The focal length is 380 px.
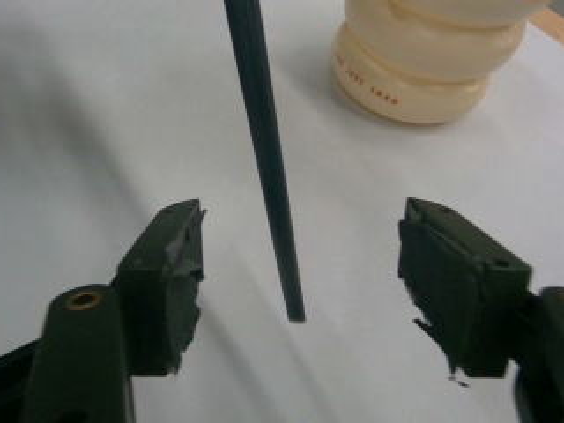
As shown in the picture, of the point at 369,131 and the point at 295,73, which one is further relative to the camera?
the point at 295,73

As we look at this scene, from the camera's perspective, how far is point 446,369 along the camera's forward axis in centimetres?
16.2

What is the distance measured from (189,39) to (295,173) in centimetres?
13.6

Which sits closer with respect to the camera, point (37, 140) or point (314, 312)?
point (314, 312)

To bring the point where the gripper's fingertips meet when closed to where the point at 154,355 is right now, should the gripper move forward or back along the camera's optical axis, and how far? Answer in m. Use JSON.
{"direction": "back", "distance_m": 0.042}

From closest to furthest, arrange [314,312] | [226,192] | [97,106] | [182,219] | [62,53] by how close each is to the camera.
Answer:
[182,219] → [314,312] → [226,192] → [97,106] → [62,53]

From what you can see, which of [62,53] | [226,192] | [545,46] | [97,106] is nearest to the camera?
[226,192]

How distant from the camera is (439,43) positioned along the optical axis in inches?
7.70

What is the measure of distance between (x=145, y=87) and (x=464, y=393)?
0.761ft

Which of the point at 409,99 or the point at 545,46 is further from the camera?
the point at 545,46

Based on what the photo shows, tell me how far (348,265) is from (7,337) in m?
0.146

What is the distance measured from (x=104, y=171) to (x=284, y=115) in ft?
0.360

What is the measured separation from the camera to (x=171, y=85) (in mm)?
238

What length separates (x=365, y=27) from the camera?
21.2cm

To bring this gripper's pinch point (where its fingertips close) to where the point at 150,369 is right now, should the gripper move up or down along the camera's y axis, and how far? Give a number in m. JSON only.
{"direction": "down", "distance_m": 0.023}

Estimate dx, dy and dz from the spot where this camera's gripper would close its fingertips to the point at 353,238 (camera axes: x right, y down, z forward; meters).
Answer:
(0.031, 0.007, 0.080)

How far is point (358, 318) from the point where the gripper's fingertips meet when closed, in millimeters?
76

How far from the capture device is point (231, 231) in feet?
0.607

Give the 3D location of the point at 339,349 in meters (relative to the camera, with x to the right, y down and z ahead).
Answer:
(0.024, 0.058, 0.160)

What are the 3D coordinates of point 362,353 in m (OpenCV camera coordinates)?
(0.033, 0.059, 0.161)

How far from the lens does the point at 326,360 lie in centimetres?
15.7

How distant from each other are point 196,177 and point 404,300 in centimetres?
11.9

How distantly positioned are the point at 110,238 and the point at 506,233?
20.3 cm

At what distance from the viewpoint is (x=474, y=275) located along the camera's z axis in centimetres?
7.4

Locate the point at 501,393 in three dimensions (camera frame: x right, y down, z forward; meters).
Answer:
(0.090, 0.075, 0.160)

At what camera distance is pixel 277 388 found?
14.9cm

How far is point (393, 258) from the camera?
0.190 meters
